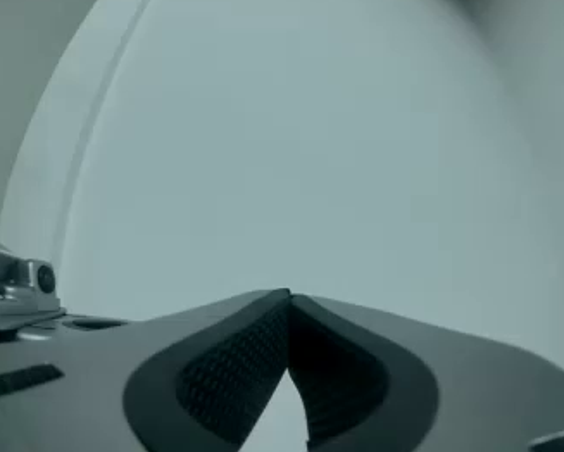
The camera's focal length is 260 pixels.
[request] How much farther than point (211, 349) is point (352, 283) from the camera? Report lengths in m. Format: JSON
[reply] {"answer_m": 0.37}
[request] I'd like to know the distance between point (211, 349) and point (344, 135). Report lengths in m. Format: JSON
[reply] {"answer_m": 0.48}
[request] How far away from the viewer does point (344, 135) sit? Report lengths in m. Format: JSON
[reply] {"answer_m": 0.48}
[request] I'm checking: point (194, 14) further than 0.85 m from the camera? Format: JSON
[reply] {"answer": false}
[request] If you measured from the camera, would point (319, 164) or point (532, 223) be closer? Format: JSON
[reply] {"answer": "point (319, 164)"}
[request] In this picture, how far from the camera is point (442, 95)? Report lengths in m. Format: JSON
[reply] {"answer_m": 0.62}
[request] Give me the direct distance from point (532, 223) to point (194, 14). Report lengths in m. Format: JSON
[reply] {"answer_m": 1.17}
